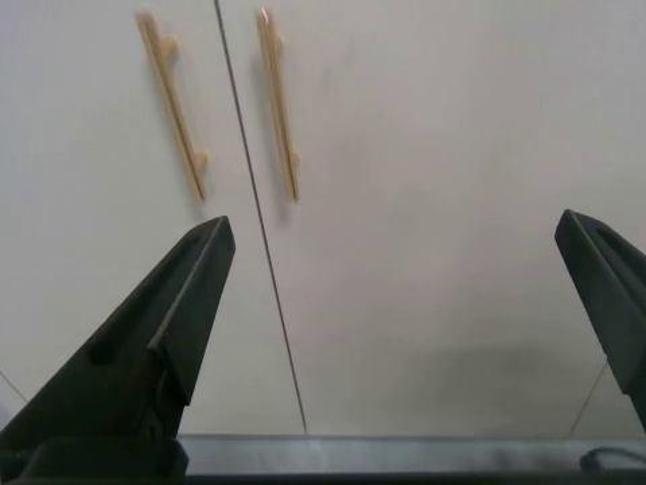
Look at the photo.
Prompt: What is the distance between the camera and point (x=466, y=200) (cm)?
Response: around 39.5 cm

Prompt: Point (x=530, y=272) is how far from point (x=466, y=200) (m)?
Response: around 0.124 m

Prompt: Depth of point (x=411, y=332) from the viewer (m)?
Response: around 0.520 m

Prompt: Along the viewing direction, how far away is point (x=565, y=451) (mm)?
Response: around 726 mm

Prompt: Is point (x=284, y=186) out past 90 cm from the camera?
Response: no

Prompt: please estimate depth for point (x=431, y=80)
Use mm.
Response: around 330 mm

